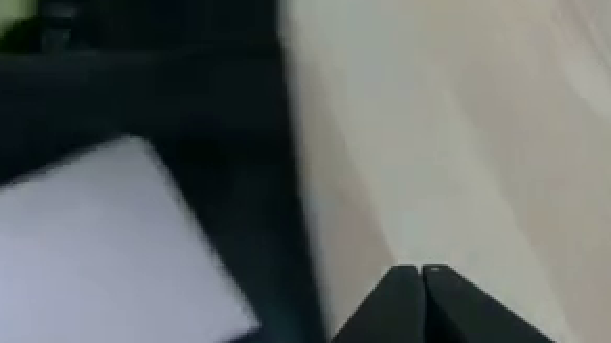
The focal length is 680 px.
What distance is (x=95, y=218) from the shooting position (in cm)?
20.1

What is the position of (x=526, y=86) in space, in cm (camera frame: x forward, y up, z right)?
(24.6, 3.1, 8.2)

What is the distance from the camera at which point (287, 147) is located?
22.2cm

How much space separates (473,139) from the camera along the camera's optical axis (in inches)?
9.29

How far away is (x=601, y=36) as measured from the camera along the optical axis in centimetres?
25.8

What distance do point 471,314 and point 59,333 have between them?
0.142 meters

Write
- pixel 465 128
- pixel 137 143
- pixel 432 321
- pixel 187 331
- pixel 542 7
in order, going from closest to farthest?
1. pixel 432 321
2. pixel 187 331
3. pixel 137 143
4. pixel 465 128
5. pixel 542 7

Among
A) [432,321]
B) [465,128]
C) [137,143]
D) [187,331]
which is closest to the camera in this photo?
[432,321]

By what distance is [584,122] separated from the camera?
9.52 inches

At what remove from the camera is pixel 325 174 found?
0.743 ft

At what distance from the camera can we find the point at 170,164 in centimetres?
21.3

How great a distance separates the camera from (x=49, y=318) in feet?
0.630

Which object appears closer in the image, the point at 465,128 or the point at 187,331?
the point at 187,331

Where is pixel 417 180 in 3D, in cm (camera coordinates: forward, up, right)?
(22.8, -0.3, 3.8)

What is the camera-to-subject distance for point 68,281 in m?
0.196

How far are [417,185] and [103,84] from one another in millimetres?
104

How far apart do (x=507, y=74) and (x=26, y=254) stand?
0.570 ft

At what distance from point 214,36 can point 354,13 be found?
6.8cm

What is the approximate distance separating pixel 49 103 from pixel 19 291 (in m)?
0.054

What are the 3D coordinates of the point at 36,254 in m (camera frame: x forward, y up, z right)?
(0.200, -0.024, -0.077)

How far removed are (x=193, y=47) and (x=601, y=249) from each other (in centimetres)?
14.8

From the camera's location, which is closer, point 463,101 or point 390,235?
point 390,235

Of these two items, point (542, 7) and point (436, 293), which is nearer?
point (436, 293)
